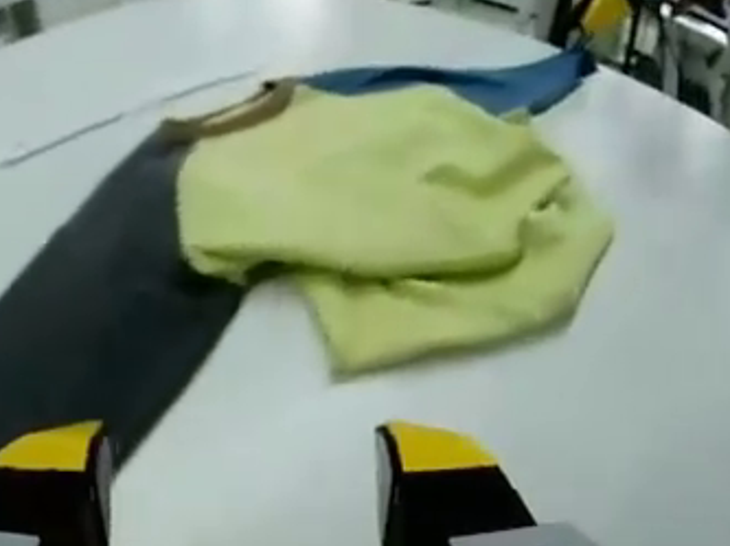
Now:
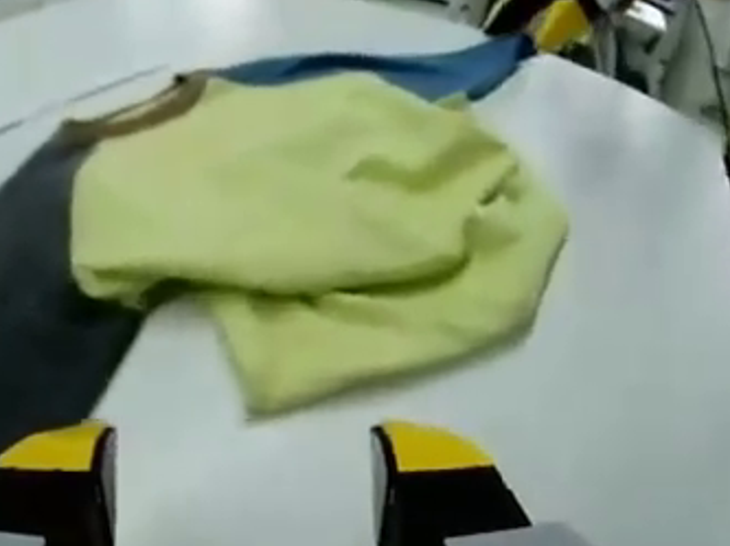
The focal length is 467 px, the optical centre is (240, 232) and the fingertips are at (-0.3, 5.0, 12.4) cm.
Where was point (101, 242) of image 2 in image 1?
[208, 227]
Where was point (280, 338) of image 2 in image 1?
[361, 315]
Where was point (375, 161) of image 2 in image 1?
[447, 167]
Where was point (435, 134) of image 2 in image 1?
[500, 146]
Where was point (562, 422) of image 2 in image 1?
[593, 402]
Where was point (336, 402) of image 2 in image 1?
[409, 369]
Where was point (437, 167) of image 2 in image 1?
[500, 175]
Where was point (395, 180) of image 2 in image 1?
[464, 185]
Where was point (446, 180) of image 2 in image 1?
[506, 187]
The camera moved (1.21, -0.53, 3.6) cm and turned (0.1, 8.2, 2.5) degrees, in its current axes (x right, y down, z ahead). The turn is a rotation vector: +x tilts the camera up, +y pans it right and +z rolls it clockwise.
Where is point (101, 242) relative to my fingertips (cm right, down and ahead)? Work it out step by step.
Match in image 1: (208, 227)
Lens distortion: too large to triangulate
Estimated depth: about 22.5 cm
Right of the camera: about -6.9 cm
Down from the camera: about 0.5 cm
Offset = (right, down, depth) - fingertips = (-6.9, 0.5, 22.5) - (-0.3, 5.0, 12.4) = (-6.6, -4.5, 10.1) cm
Between the fingers? no
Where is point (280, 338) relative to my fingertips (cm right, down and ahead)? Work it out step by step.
Match in image 1: (361, 315)
Lens distortion: small
Corrected for the turn = (361, 315) rotated by (-0.1, -8.2, -2.5) degrees = (295, 310)
Parallax in y = 310 - 338 = -28 px
Pixels from centre = 310 - 232 = 78 px
Depth = (focal length * move down - pixels from centre * move ahead) / parallax = (467 * (-0.53) - 78 * 3.6) / (-28) = (-247.51 - 280.8) / (-28) = -528.31 / (-28) = 18.9 cm
Right of the camera = (x - centre x) * depth / focal length = (280 - 240) * 18.9 / 467 = 1.6 cm
Down from the camera = (y - centre y) * depth / focal length = (338 - 232) * 18.9 / 467 = 4.3 cm
Offset = (right, down, depth) - fingertips = (1.6, 4.3, 18.9) - (-0.3, 5.0, 12.4) = (1.9, -0.7, 6.5) cm
Between the fingers? no
